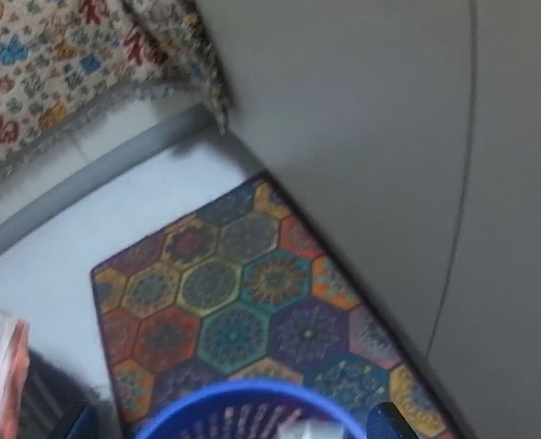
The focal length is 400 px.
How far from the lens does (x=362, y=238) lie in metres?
0.491

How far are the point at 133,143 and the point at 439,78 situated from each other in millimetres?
964

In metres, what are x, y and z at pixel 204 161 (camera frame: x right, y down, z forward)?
(-0.170, -0.156, 1.030)

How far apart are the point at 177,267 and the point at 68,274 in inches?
12.23

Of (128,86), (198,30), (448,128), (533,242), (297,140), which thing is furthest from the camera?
(128,86)

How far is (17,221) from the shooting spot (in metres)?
0.989

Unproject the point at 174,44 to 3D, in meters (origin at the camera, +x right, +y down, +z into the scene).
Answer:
(-0.169, -0.339, 0.683)

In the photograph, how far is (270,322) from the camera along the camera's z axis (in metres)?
0.659

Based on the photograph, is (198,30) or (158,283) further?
(158,283)

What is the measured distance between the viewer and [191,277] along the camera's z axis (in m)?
0.771

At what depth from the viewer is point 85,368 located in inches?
26.59

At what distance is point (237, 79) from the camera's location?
0.635m

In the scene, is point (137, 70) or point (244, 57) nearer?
point (244, 57)

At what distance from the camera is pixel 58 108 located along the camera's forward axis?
2.807 feet

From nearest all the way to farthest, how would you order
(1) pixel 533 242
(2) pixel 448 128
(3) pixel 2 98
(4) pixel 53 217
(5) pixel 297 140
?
(1) pixel 533 242 → (2) pixel 448 128 → (5) pixel 297 140 → (3) pixel 2 98 → (4) pixel 53 217

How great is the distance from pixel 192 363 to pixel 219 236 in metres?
0.287

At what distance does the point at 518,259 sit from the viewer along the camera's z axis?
0.731 ft

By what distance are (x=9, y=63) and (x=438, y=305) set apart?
37.62 inches

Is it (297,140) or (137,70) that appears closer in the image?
(297,140)

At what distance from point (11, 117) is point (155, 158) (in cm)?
43.3

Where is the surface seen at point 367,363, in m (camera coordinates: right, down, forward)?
(0.154, 0.216, 0.566)

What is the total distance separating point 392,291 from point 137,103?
81.0 centimetres

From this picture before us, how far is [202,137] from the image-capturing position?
111.4cm
